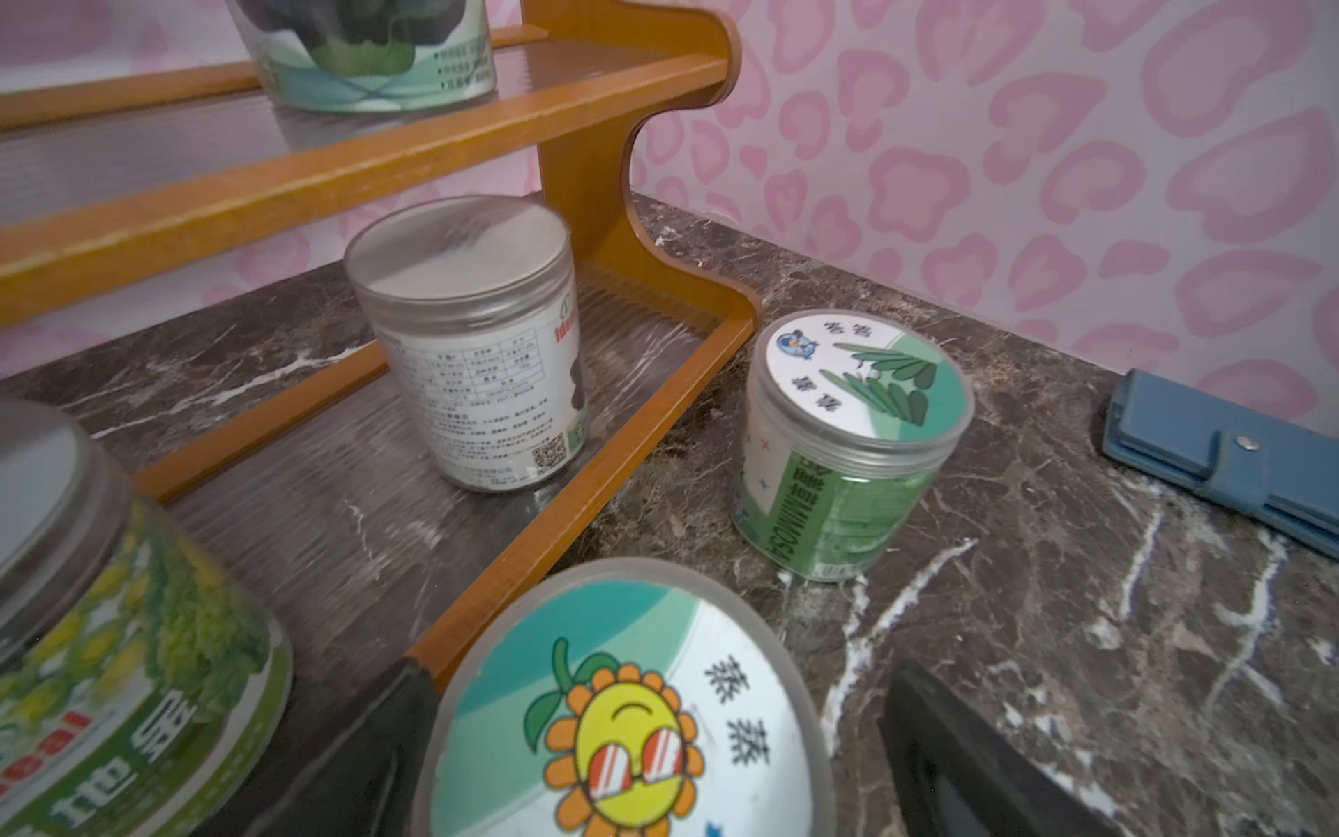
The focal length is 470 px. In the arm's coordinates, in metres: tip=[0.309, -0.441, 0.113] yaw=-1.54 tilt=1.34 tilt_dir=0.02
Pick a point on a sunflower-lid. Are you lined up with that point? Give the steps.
Sunflower-lid: pixel (625, 716)
Where the gripper would land, going straight down: (654, 700)
Offset right in the image ≈ -0.006 m
Offset up in the image ≈ -0.003 m
Image right, in the arm's axes = (cos(yaw), sin(yaw)) = (cos(-1.54), sin(-1.54)) = (0.031, -1.000)
Image up, in the arm's axes = (-sin(yaw), cos(yaw)) = (1.000, 0.031)
Move = offset right × image right + offset up × image up = -0.006 × (0.031, -1.000) + (-0.003) × (1.000, 0.031) = (-0.003, 0.006) m
New position = tip + move = (0.309, -0.441) + (-0.003, 0.006) = (0.306, -0.435) m
Length of the move = √((-0.003)² + 0.006²) = 0.007 m
Lined up (within 0.02 m)? 0.007 < 0.02, so yes
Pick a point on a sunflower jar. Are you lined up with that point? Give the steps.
Sunflower jar: pixel (146, 658)
Where the gripper would land, going straight down: (654, 700)
Offset right in the image ≈ -0.124 m
Offset up in the image ≈ 0.012 m
Image right, in the arm's axes = (cos(yaw), sin(yaw)) = (cos(-1.54), sin(-1.54)) = (0.031, -1.000)
Image up, in the arm's axes = (-sin(yaw), cos(yaw)) = (1.000, 0.031)
Move = offset right × image right + offset up × image up = -0.124 × (0.031, -1.000) + 0.012 × (1.000, 0.031) = (0.008, 0.124) m
New position = tip + move = (0.309, -0.441) + (0.008, 0.124) = (0.317, -0.317) m
Length of the move = √(0.008² + 0.124²) = 0.124 m
Lined up (within 0.02 m)? 0.124 ≥ 0.02, so no
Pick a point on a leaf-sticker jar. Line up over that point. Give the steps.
Leaf-sticker jar: pixel (858, 402)
Where the gripper would land, going straight down: (654, 700)
Offset right in the image ≈ 0.074 m
Offset up in the image ≈ 0.092 m
Image right, in the arm's axes = (cos(yaw), sin(yaw)) = (cos(-1.54), sin(-1.54)) = (0.031, -1.000)
Image up, in the arm's axes = (-sin(yaw), cos(yaw)) = (1.000, 0.031)
Move = offset right × image right + offset up × image up = 0.074 × (0.031, -1.000) + 0.092 × (1.000, 0.031) = (0.094, -0.071) m
New position = tip + move = (0.309, -0.441) + (0.094, -0.071) = (0.403, -0.512) m
Length of the move = √(0.094² + (-0.071)²) = 0.118 m
Lined up to begin with (within 0.02 m)? 0.118 ≥ 0.02, so no
